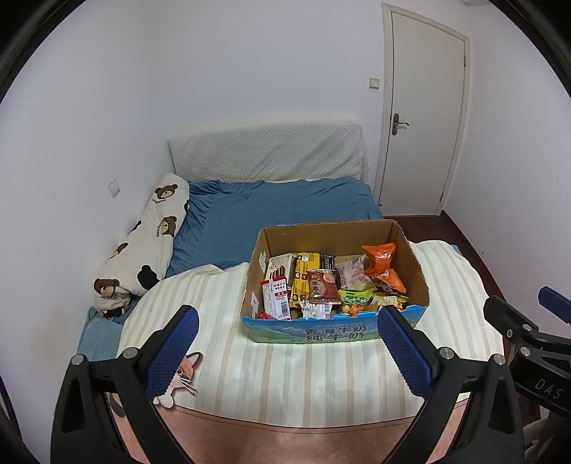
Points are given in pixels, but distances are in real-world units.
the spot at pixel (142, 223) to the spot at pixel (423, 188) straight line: 226.5 cm.
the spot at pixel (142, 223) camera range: 109.5 cm.
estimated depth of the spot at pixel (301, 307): 42.4 cm.
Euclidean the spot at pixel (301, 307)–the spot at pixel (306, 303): 1.5 cm.
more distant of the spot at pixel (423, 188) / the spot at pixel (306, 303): The spot at pixel (423, 188).
